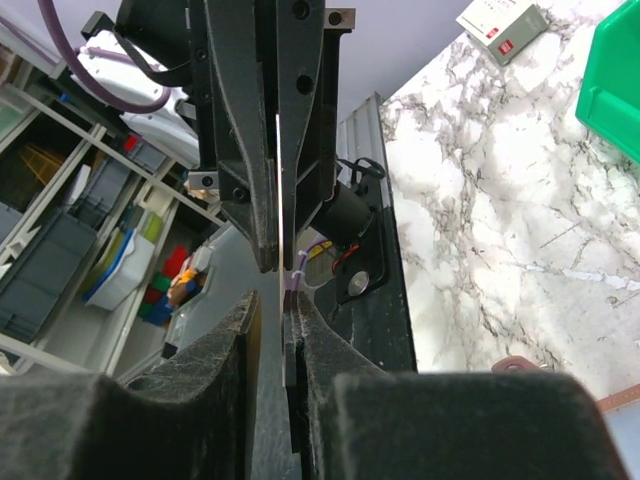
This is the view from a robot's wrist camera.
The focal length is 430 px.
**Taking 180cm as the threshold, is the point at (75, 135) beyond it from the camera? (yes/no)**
Yes

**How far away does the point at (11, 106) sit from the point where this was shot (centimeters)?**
About 224.0cm.

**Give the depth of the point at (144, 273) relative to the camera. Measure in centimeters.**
213.9cm from the camera.

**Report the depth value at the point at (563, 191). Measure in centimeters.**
34.3cm, roughly.

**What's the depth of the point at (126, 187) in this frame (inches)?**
Estimated at 96.5in.

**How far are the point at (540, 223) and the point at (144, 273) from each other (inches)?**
It's about 82.4in.

